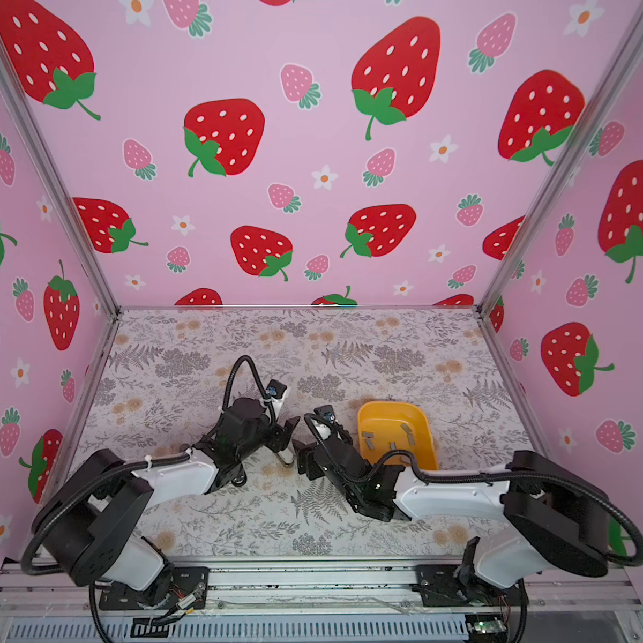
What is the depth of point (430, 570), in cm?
76.6
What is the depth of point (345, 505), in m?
0.857
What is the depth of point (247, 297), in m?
1.258
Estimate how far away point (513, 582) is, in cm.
60.8
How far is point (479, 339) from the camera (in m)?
1.169
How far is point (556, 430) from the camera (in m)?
0.951
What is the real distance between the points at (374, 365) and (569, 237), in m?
0.549
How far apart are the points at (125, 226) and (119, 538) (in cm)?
83.9
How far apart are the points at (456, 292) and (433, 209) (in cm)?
32.0
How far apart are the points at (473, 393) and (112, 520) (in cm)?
92.7
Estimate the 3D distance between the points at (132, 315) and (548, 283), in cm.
117.0
